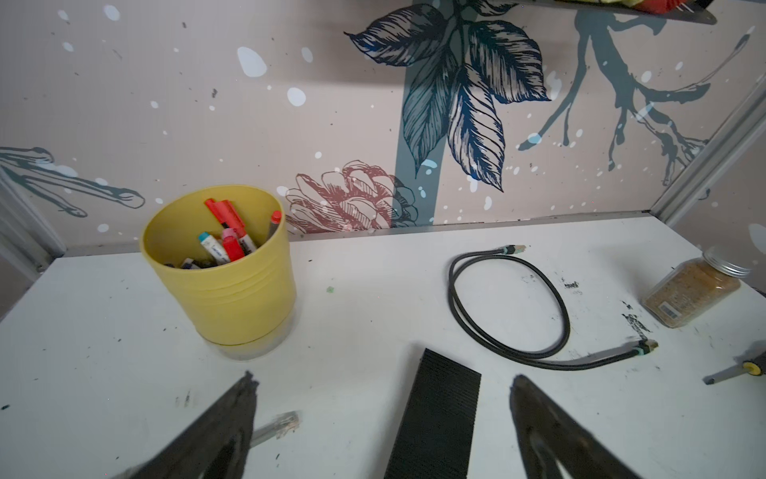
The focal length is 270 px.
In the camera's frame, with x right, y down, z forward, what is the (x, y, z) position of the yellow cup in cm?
(-12.7, 3.6, 21.7)
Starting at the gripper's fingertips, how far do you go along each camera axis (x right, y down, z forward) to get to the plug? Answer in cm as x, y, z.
(-9.6, 12.8, 17.8)
